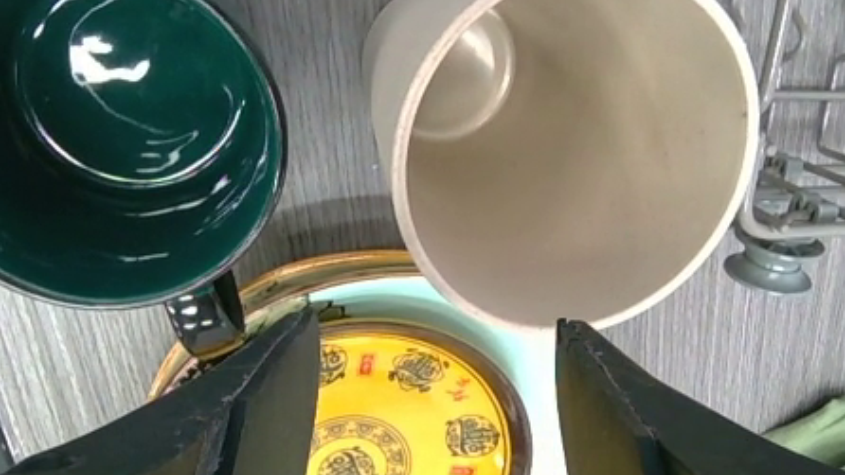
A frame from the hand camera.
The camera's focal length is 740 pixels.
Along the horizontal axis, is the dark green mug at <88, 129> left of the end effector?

yes

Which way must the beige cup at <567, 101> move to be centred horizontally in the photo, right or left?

left

